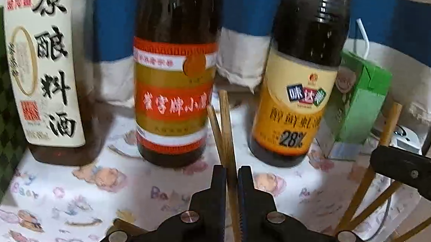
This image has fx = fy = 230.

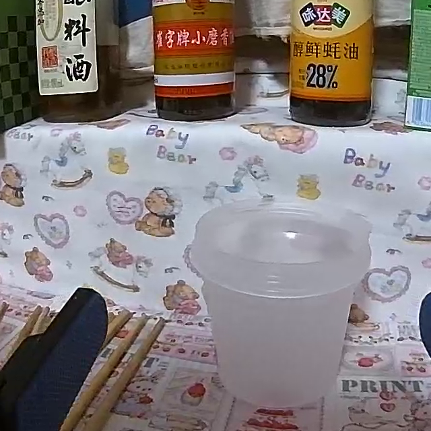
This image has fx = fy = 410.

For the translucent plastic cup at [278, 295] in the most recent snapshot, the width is 75 millimetres.
